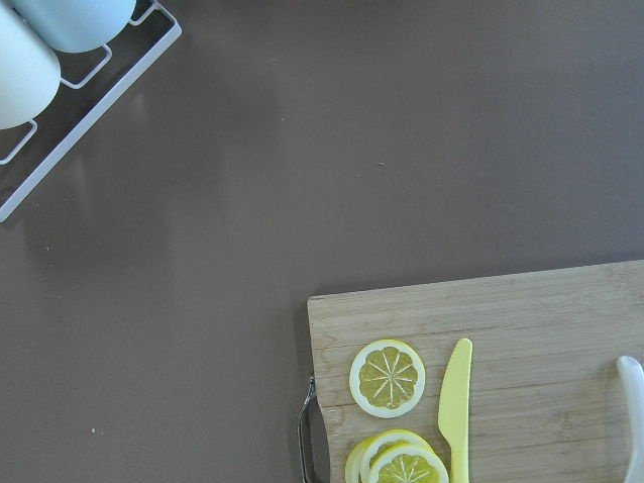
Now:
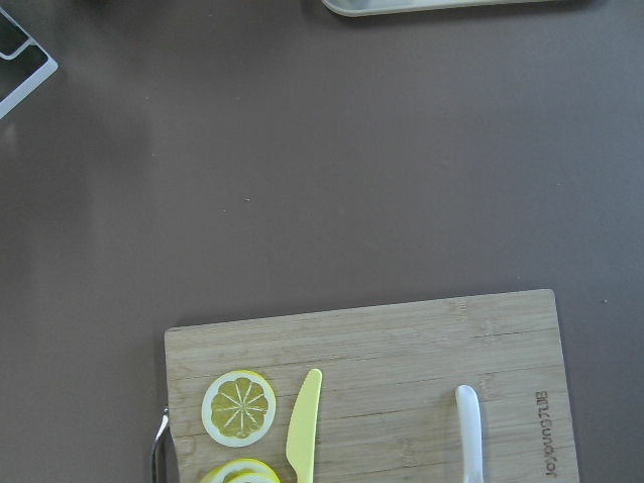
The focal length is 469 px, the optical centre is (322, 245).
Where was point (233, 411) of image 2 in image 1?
[382, 381]
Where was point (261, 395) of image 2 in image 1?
[410, 365]
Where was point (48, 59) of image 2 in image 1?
[174, 23]
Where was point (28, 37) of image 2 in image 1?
[153, 2]
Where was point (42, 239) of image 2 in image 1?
[177, 209]
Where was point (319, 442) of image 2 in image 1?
[472, 414]
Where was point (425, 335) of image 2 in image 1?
[581, 303]
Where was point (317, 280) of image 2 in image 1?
[459, 246]
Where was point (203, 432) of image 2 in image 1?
[351, 403]
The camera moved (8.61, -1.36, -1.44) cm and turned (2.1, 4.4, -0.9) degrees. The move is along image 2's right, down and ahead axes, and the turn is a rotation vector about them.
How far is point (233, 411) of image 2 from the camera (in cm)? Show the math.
Same point in image 1: (382, 381)
Lens distortion: small
With the camera's turn undone = (382, 381) rotated by (-2.1, -4.4, 0.9) degrees = (344, 400)
Parallax in x = 344 - 233 = 111 px
Pixels from centre = 344 - 322 = 22 px
Depth = (focal length * move right - pixels from centre * move ahead) / parallax = (469 * 8.61 - 22 * (-1.44)) / 111 = (4038.09 - (-31.68)) / 111 = 4069.77 / 111 = 36.7 cm
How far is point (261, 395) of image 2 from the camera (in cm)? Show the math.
Same point in image 1: (410, 365)
Lens distortion: small
With the camera's turn undone = (410, 365) rotated by (-2.1, -4.4, 0.9) degrees = (372, 383)
Parallax in x = 372 - 261 = 111 px
Pixels from centre = 372 - 322 = 50 px
Depth = (focal length * move right - pixels from centre * move ahead) / parallax = (469 * 8.61 - 50 * (-1.44)) / 111 = (4038.09 - (-72)) / 111 = 4110.09 / 111 = 37.0 cm
